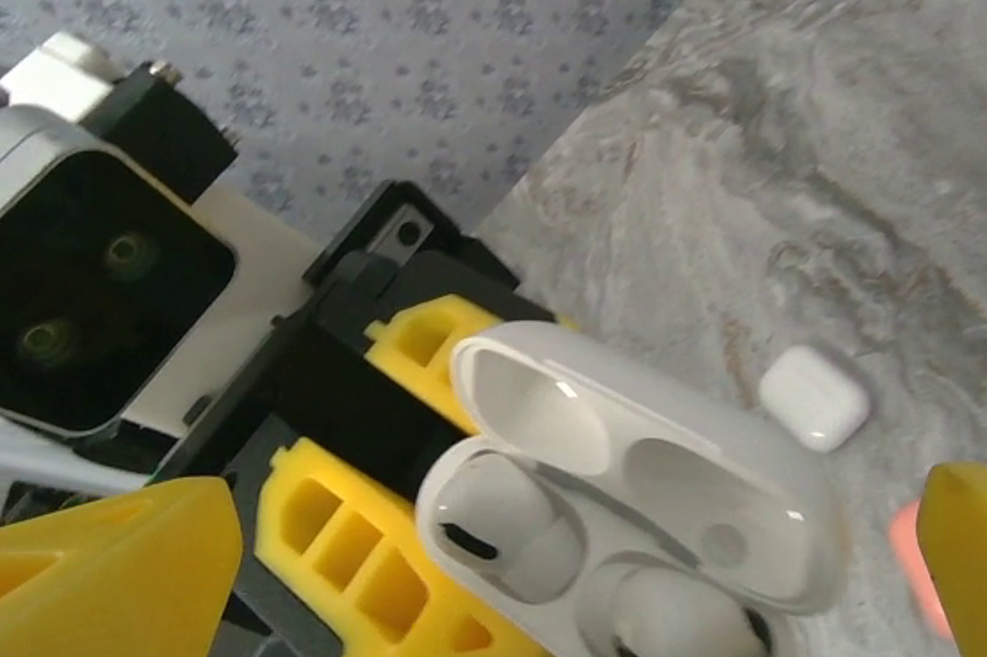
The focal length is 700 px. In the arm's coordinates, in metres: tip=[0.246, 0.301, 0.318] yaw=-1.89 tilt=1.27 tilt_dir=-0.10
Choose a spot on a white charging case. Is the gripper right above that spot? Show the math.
White charging case: pixel (649, 451)
Spot straight below the gripper: (594, 510)
Gap right in the image ~ 0.012 m
Gap up in the image ~ 0.003 m
Image right, in the arm's axes = (cos(yaw), sin(yaw)) = (cos(-1.89), sin(-1.89)) = (-0.314, -0.949)
Image up, in the arm's axes = (-sin(yaw), cos(yaw)) = (0.949, -0.314)
Move = gap right * image right + gap up * image up = 0.012 * (-0.314, -0.949) + 0.003 * (0.949, -0.314) = (-0.001, -0.012) m
Goal = tip + move = (0.246, 0.301) + (-0.001, -0.012) = (0.245, 0.289) m
Distance to move = sqrt((-0.001)**2 + (-0.012)**2) = 0.012 m
Lined up (within 0.02 m)? 0.012 < 0.02, so yes
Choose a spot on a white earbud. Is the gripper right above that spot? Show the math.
White earbud: pixel (645, 616)
Spot straight below the gripper: (594, 510)
Gap right in the image ~ 0.003 m
Gap up in the image ~ -0.014 m
Image right, in the arm's axes = (cos(yaw), sin(yaw)) = (cos(-1.89), sin(-1.89)) = (-0.314, -0.949)
Image up, in the arm's axes = (-sin(yaw), cos(yaw)) = (0.949, -0.314)
Move = gap right * image right + gap up * image up = 0.003 * (-0.314, -0.949) + (-0.014) * (0.949, -0.314) = (-0.014, 0.002) m
Goal = tip + move = (0.246, 0.301) + (-0.014, 0.002) = (0.232, 0.303) m
Distance to move = sqrt((-0.014)**2 + 0.002**2) = 0.014 m
Lined up (within 0.02 m)? 0.014 < 0.02, so yes
